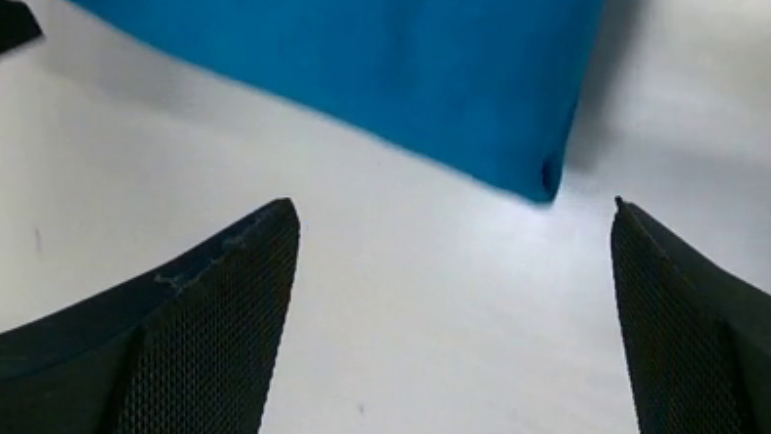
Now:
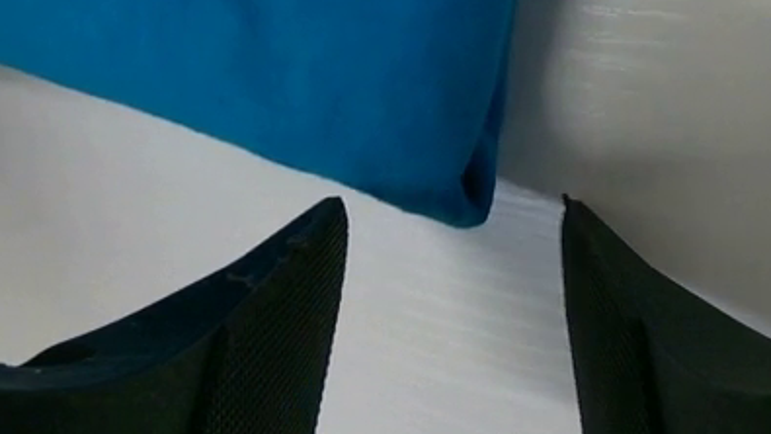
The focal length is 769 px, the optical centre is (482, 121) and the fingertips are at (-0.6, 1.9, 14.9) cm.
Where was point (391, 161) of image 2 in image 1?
[489, 150]
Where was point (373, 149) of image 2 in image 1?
[477, 141]
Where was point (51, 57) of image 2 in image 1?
[225, 53]
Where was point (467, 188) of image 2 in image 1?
[543, 175]
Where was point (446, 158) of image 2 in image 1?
[535, 146]
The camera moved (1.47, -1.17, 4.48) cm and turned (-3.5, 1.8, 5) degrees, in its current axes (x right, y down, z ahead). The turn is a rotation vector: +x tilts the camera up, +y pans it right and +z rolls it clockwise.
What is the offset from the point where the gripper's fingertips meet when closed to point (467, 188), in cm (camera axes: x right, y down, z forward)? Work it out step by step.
Match in image 1: (543, 175)
Lens distortion: small
Corrected for the turn = (543, 175) rotated by (3.5, -1.8, -5) degrees = (521, 123)
Disparity in y = 123 − 188 = -65 px
Pixels from centre = 123 − 121 = 2 px
Depth = (focal length × move down − pixels from centre × move ahead) / disparity = (769 × (-1.17) − 2 × 4.48) / (-65) = (-899.73 − 8.96) / (-65) = -908.69 / (-65) = 14.0 cm
Right of the camera = (x − centre x) × depth / focal length = (467 − 482) × 14.0 / 769 = -0.3 cm
Down from the camera = (y − centre y) × depth / focal length = (188 − 121) × 14.0 / 769 = 1.2 cm
From the fingertips = (right, down, depth) − fingertips = (-0.3, 1.2, 14.0) − (-0.6, 1.9, 14.9) = (0.3, -0.7, -0.9) cm
If I closed now, would that point be between the fingertips? maybe
